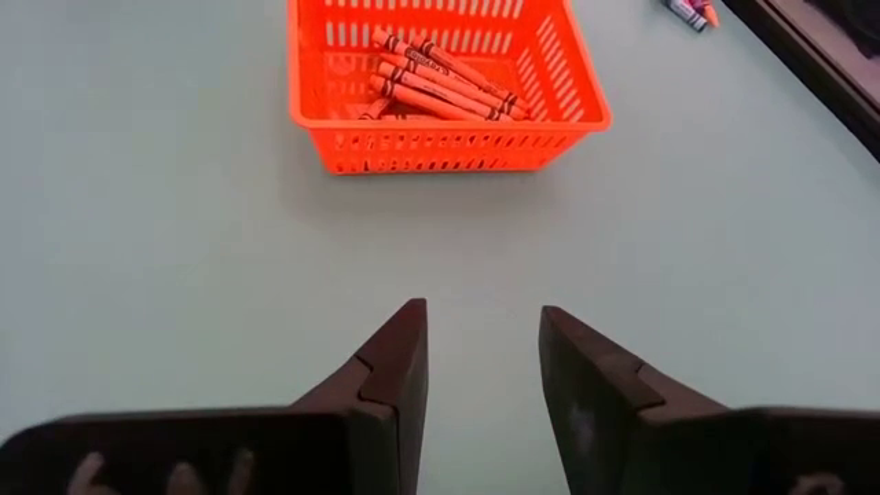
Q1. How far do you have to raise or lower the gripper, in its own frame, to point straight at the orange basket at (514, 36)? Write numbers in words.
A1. Eight centimetres up.

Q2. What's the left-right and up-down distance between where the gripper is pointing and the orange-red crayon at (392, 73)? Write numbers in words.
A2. Four centimetres to the left / six centimetres up.

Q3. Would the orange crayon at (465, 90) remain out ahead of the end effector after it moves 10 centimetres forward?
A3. Yes.

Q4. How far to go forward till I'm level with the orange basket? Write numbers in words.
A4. Twenty-one centimetres.

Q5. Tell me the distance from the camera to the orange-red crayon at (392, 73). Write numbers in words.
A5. Twenty-five centimetres.

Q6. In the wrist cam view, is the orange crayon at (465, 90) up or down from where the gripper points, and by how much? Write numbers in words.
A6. Five centimetres up.

